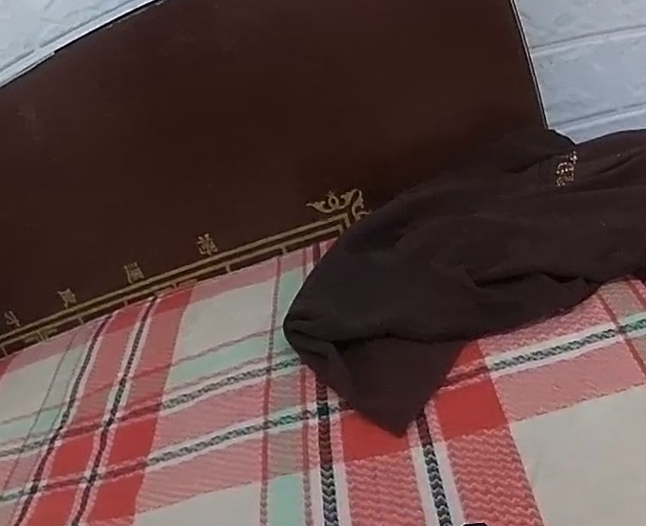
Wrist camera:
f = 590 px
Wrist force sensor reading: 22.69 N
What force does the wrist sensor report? 22.69 N
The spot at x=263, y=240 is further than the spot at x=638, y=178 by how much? 14.3 centimetres
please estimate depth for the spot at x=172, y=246 49.8 centimetres
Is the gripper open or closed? It can't be told from this photo, because the gripper's jaws aren't clearly in view.
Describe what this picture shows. A dark piece of clothing lies crumpled on a red, white and green plaid cloth, in front of a dark brown panel with gold decoration and a white brick-patterned wall.
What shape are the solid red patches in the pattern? Roughly rectangular
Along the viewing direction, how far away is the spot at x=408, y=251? 37.5 centimetres
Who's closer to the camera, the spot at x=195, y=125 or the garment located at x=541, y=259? the garment located at x=541, y=259
